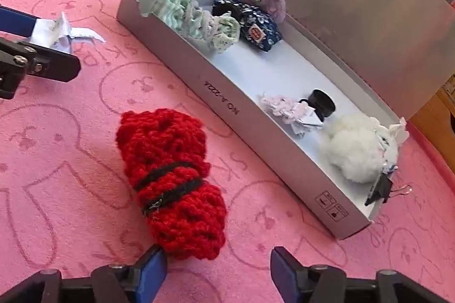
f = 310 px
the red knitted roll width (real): 3.9 cm
